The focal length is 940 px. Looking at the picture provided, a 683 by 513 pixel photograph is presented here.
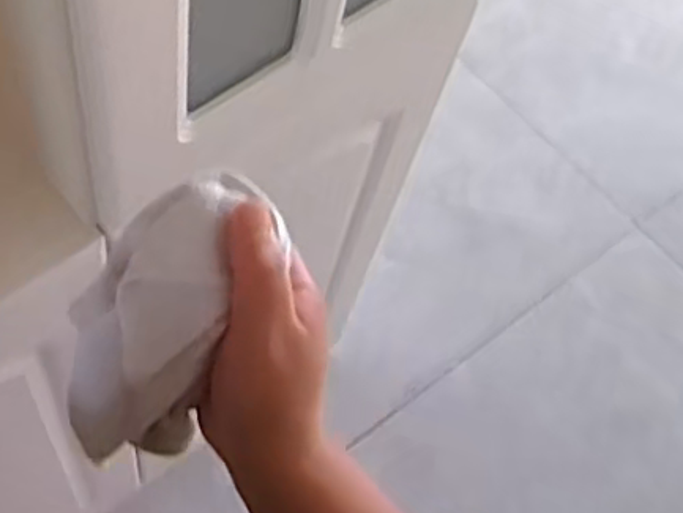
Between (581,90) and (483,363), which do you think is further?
(581,90)

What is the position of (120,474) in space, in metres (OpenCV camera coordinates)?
(-0.299, 0.296, 1.239)

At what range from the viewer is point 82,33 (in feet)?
1.68

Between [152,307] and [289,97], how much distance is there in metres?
0.34

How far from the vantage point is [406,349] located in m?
1.64

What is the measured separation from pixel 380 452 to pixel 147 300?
1.30m

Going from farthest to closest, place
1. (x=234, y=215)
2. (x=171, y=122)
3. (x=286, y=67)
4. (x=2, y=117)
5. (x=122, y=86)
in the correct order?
(x=2, y=117), (x=286, y=67), (x=171, y=122), (x=122, y=86), (x=234, y=215)

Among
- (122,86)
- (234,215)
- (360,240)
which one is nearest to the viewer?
(234,215)

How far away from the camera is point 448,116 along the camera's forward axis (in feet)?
6.25

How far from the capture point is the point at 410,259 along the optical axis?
5.378 feet

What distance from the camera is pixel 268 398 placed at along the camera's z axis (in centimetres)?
41.5

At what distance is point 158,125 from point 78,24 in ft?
0.38

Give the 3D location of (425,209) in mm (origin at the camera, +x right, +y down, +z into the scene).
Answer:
(137, -79, 1644)

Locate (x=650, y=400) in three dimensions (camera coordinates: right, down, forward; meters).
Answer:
(0.465, 0.221, 1.517)

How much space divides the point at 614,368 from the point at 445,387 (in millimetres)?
260

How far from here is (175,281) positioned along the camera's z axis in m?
0.41

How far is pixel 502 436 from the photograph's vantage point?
1.54 meters

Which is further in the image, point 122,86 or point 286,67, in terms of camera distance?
point 286,67

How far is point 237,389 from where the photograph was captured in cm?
41.9

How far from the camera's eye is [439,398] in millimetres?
1594

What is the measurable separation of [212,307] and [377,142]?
0.56 m

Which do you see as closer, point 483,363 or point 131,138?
point 131,138
